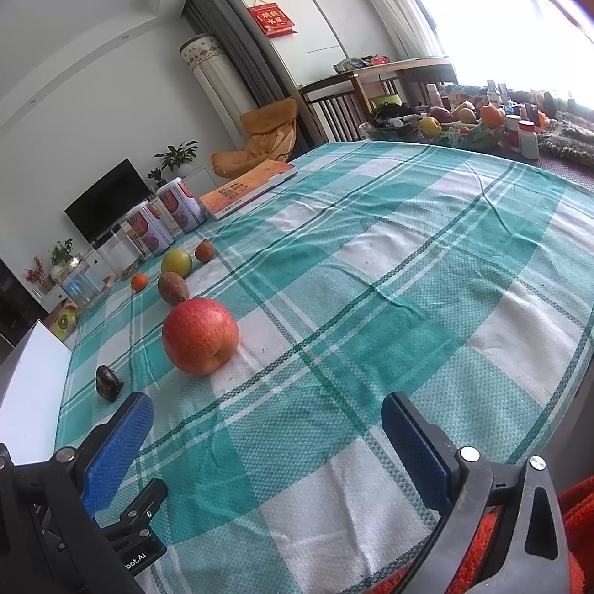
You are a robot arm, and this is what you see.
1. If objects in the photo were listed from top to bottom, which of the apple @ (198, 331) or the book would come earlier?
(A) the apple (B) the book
B
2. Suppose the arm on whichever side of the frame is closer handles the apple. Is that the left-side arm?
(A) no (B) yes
B
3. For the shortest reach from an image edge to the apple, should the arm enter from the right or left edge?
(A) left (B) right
A
